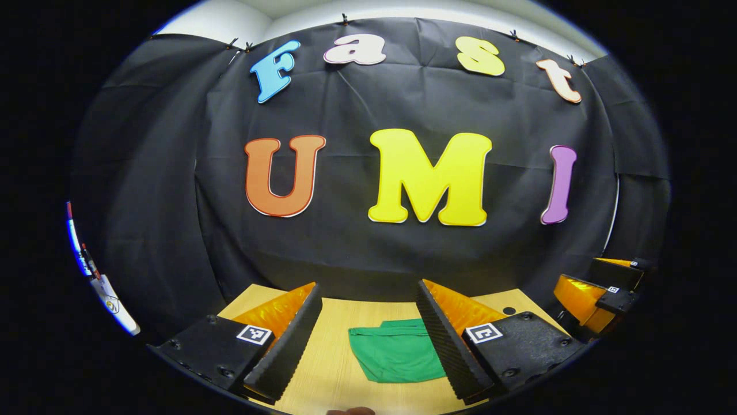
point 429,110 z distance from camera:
13.1 inches
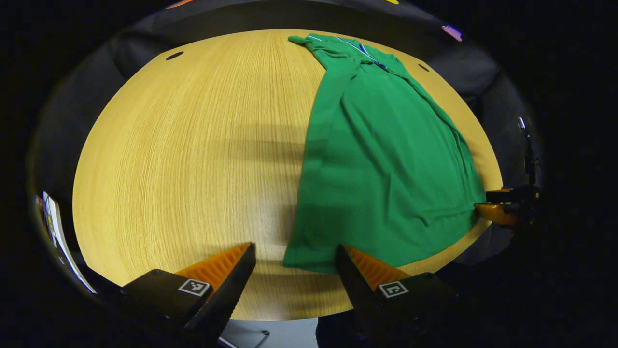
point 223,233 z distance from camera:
4.6 inches
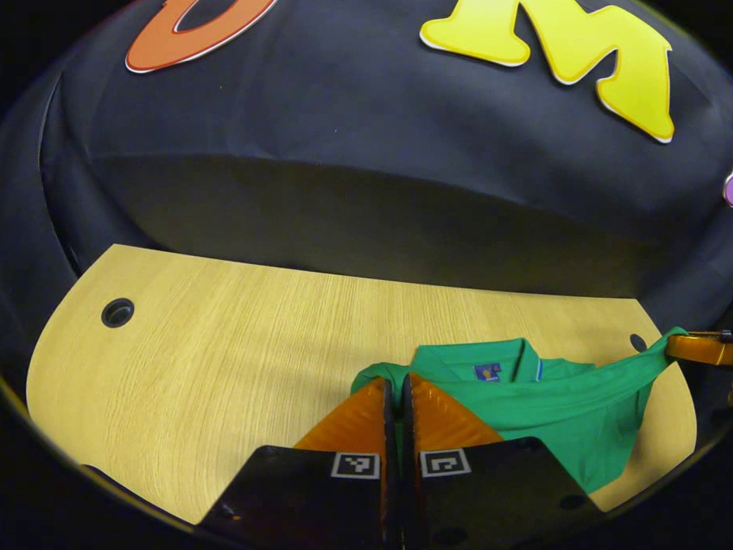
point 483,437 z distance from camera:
2.6 inches
